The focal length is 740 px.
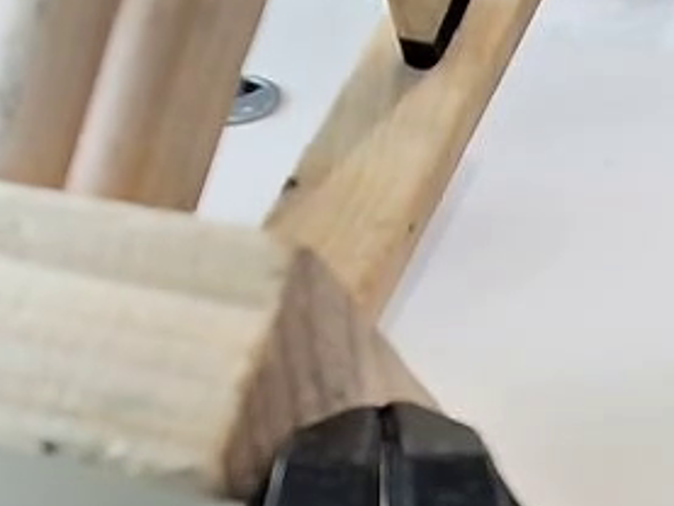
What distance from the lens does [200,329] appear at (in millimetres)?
78

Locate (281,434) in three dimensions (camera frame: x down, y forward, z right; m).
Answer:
(0.020, 0.078, -0.006)

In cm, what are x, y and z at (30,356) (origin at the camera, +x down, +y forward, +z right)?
(1.1, 8.0, -3.3)

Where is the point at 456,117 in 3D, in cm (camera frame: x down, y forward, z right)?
(-2.9, 17.3, 2.7)

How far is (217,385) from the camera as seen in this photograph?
0.074 metres

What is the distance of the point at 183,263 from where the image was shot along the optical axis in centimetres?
8.4

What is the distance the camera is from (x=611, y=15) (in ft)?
1.644

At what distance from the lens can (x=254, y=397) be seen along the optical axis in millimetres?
75

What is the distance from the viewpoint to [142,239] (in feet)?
0.283

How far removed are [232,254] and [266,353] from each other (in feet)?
0.042

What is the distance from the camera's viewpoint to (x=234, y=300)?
0.262 ft

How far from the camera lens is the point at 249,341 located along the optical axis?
7.7 centimetres

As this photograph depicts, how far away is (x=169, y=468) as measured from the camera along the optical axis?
71mm
